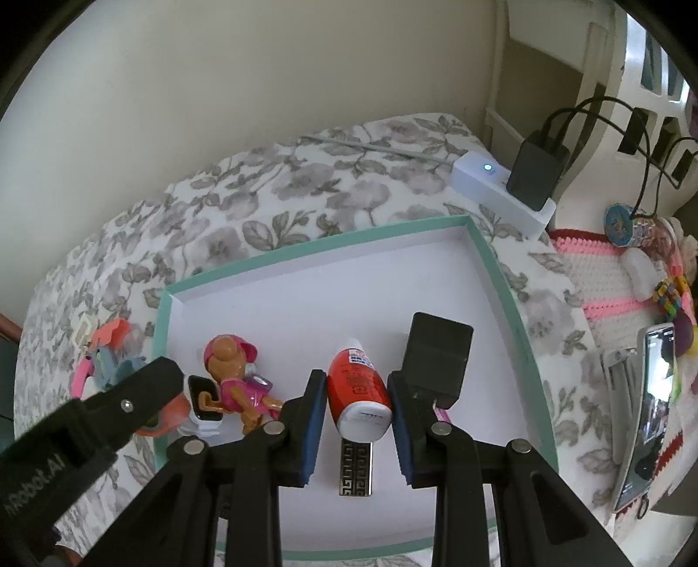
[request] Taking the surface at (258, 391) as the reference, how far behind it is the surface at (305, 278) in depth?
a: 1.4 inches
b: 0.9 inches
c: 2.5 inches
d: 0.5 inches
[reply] c
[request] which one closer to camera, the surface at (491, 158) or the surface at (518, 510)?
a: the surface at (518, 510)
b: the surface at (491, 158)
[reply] a
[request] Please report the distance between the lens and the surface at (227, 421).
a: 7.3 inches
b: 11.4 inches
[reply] a
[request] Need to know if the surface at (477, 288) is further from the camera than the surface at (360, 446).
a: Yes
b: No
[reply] a
